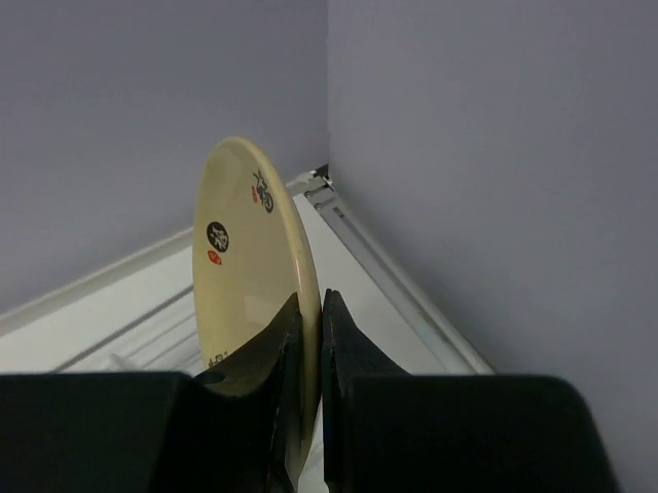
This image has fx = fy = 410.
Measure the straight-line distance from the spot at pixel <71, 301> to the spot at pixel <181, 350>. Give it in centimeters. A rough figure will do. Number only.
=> 17
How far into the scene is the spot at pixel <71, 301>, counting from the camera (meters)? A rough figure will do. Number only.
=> 0.51
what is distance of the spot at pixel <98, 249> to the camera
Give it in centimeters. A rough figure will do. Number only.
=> 52
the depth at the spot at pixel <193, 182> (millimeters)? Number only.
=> 538
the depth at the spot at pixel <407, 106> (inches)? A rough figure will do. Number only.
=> 17
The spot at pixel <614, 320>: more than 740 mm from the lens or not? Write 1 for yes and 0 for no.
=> 0
